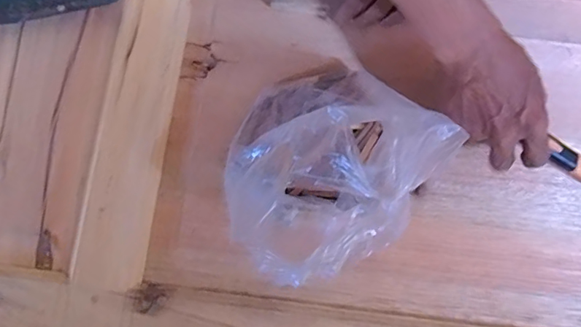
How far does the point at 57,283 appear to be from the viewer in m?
0.470

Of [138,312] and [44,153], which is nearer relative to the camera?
[138,312]

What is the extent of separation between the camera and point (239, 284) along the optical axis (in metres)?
0.479

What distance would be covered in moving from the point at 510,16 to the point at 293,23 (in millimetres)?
242

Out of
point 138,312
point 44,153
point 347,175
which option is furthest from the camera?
point 44,153

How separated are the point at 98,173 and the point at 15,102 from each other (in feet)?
0.428

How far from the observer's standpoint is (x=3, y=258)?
48.5 centimetres

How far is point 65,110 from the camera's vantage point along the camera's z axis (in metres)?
0.516

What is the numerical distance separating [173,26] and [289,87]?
0.149 m

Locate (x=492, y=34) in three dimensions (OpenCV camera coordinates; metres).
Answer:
(0.161, -0.103, 0.381)

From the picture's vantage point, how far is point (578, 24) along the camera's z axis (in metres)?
0.524

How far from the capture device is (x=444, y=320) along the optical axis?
469 millimetres

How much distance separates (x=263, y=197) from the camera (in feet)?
1.273

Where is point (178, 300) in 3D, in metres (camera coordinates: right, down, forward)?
(-0.110, 0.135, 0.471)

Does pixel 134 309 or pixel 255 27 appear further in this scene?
pixel 255 27

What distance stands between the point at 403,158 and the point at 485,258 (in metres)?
0.195

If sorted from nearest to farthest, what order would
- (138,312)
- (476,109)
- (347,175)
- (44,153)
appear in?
(347,175) → (476,109) → (138,312) → (44,153)

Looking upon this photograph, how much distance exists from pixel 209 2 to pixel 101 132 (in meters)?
0.186

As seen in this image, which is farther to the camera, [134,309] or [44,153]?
[44,153]

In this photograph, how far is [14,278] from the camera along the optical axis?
47.9 cm

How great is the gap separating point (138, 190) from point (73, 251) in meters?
0.088

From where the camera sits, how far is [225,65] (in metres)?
0.516

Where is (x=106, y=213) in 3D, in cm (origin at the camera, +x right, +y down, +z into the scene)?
(-18.6, 5.1, 48.3)
